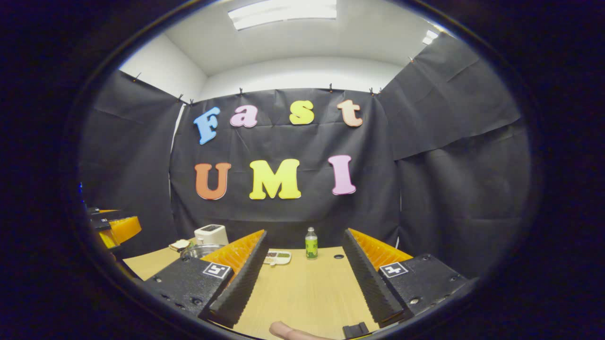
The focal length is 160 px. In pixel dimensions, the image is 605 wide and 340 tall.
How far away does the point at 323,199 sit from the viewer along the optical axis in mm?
1036

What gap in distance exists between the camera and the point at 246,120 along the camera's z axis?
1.121 m

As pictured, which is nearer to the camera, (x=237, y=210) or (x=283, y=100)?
(x=237, y=210)

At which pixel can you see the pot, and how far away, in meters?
(198, 250), 0.435 meters

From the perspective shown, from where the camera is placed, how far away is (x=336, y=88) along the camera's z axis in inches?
49.75

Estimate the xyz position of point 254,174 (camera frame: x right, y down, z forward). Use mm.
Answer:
(-361, 9, 1062)

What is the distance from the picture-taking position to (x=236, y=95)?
1189 millimetres

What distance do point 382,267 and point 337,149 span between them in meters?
1.091

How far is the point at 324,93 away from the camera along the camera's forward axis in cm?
121.8

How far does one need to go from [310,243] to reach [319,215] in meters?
0.341

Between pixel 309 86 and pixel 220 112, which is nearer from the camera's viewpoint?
pixel 220 112

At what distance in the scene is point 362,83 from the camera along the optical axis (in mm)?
1492

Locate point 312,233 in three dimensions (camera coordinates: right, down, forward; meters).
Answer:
(0.041, 0.342, 0.711)

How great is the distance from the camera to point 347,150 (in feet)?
3.575

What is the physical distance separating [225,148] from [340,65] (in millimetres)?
1904

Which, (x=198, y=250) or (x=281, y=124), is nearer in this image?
(x=198, y=250)

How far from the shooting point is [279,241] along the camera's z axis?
976 millimetres

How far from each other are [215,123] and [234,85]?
0.933m
